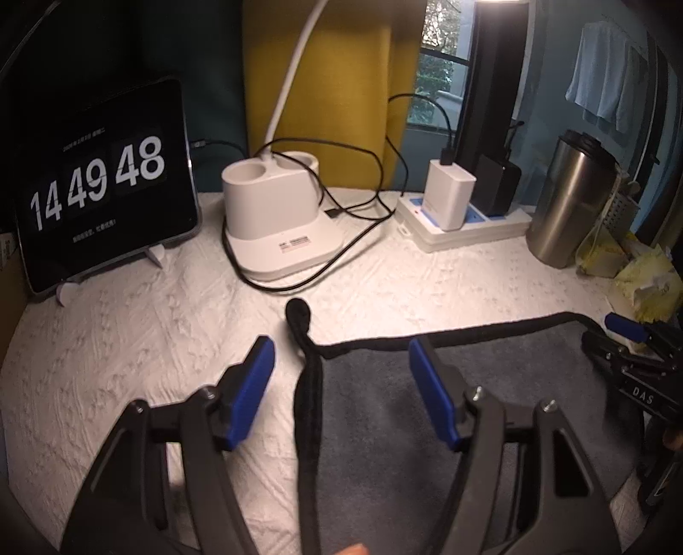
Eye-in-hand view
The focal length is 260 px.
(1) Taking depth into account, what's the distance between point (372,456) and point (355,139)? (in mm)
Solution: Somewhere around 257 mm.
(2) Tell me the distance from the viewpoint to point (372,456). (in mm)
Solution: Its depth is about 112 mm.
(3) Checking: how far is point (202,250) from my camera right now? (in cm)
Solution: Around 22.8 cm.
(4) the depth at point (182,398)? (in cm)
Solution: I'd say 13.2 cm.
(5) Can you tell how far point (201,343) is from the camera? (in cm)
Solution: Somewhere near 16.2 cm.
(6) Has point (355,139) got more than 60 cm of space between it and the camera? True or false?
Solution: false
